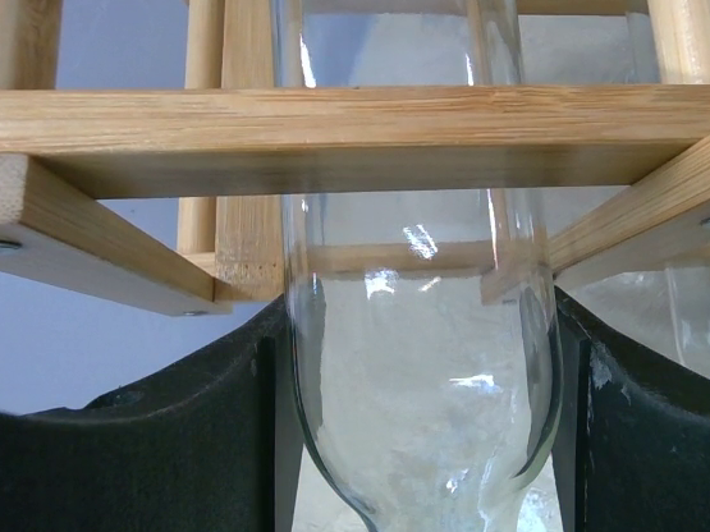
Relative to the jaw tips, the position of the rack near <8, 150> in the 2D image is higher.
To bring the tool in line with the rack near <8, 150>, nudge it left.
